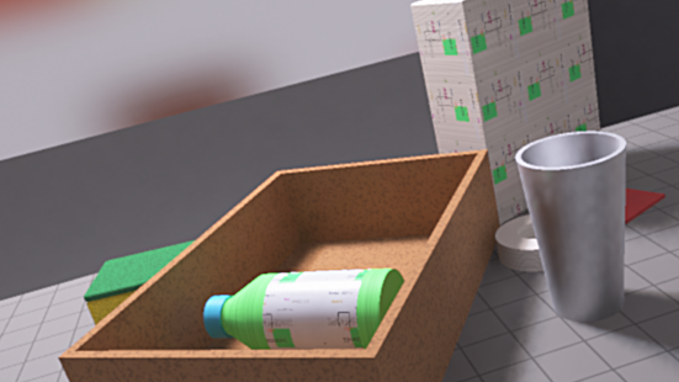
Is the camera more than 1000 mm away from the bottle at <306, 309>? no
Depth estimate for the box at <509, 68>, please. around 618 mm
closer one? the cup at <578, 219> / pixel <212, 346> the cup at <578, 219>
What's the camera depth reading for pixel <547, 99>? around 651 mm
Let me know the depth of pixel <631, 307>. around 469 mm
